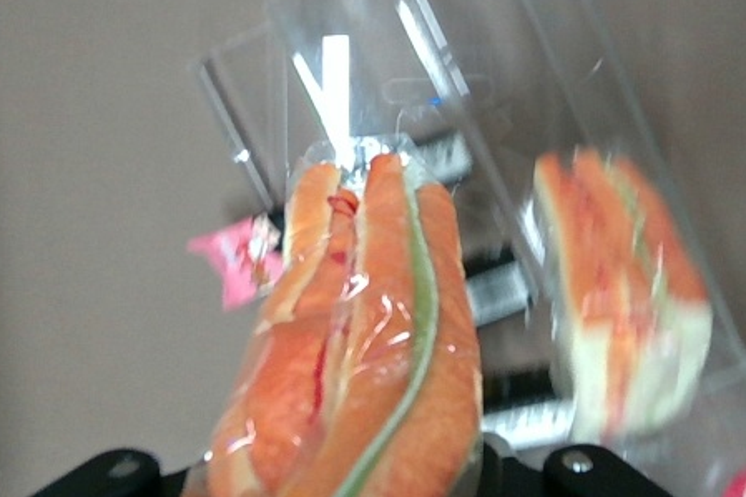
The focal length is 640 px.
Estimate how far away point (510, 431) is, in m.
0.354
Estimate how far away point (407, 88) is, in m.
0.472
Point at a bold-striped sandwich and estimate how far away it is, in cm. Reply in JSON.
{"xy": [633, 318], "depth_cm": 22.8}
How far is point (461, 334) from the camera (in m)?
0.119
